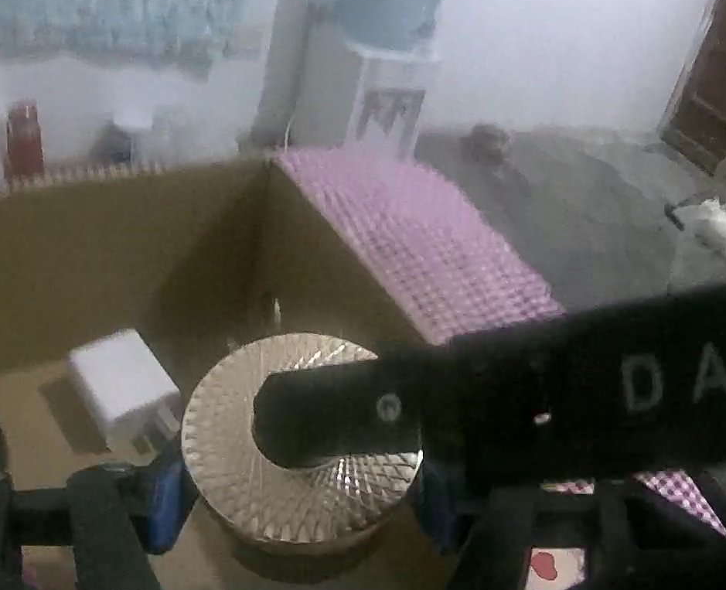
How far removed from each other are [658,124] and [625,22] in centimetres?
83.8

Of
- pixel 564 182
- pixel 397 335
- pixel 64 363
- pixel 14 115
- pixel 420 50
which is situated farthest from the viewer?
pixel 564 182

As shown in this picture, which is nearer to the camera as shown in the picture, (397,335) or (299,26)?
(397,335)

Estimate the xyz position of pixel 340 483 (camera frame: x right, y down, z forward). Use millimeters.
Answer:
(-4, 38, 113)

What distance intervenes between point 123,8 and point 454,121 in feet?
3.79

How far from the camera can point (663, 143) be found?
2.69 m

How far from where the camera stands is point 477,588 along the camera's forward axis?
0.222ft

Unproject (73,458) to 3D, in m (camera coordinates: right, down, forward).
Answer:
(-0.151, 0.087, 0.268)

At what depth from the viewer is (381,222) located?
1.643ft

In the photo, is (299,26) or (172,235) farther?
(299,26)

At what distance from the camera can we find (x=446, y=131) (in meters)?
1.89

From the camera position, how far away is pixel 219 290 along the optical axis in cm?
31.7

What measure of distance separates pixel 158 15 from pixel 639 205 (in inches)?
68.12

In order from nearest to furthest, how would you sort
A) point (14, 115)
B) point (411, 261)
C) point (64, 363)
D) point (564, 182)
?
point (64, 363), point (411, 261), point (14, 115), point (564, 182)

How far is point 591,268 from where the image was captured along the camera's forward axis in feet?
5.09

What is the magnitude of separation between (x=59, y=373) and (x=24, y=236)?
93 millimetres

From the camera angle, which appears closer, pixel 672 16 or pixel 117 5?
pixel 117 5

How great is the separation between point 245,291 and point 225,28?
3.819 ft

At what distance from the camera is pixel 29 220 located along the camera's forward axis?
0.23 metres

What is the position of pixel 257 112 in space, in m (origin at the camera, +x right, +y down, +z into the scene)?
(-0.278, -0.494, 1.491)

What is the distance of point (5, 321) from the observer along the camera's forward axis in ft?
0.82

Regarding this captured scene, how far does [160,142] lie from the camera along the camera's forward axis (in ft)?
4.16

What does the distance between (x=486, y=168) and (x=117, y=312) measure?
5.491ft
